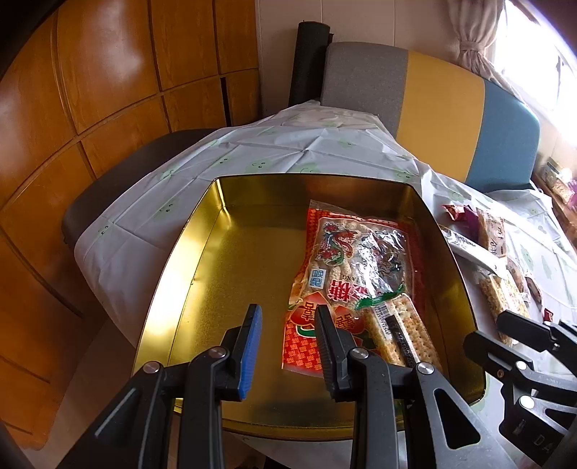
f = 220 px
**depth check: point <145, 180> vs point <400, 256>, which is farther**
point <145, 180>

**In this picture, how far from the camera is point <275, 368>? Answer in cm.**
17

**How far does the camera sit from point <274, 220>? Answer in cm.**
29

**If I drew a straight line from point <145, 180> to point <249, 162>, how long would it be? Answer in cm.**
25

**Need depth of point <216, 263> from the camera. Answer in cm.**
25

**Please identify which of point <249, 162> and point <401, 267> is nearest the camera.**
point <401, 267>

